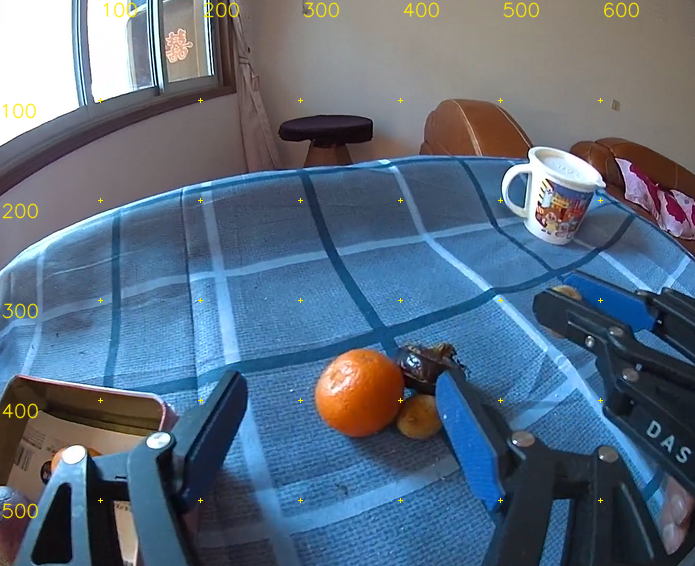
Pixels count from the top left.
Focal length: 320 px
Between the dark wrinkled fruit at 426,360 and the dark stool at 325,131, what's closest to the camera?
The dark wrinkled fruit is closer to the camera.

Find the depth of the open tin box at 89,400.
Somewhere near 131 millimetres.

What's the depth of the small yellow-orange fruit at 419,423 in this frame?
151 millimetres from the camera.

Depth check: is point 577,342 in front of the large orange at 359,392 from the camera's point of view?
Yes.

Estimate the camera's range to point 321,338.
Depth: 220 millimetres.

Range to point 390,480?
About 141 millimetres.

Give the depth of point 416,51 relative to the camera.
I'd say 1779 millimetres.

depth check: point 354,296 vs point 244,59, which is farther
Point 244,59.

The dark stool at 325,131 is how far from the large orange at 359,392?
Roughly 1859 millimetres.

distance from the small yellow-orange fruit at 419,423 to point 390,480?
approx 34 millimetres

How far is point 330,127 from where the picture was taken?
Point 330,127 sits about 1738 millimetres away.

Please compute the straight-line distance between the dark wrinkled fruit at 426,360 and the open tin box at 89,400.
Roughly 196 millimetres in a straight line.

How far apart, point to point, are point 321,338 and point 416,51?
I'd say 2331 millimetres.

